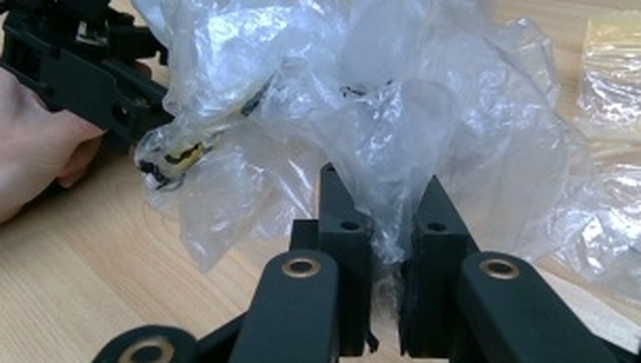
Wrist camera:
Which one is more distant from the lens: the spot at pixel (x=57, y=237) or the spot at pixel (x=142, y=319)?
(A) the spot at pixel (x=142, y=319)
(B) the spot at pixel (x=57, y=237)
(B)

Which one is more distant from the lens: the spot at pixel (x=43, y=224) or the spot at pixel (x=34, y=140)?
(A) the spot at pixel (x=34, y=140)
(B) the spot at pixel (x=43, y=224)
(B)

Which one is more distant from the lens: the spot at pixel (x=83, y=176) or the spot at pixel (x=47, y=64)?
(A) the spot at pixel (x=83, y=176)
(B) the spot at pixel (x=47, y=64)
(A)

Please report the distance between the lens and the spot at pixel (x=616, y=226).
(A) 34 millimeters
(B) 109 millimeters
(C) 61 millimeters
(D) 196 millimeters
(D)

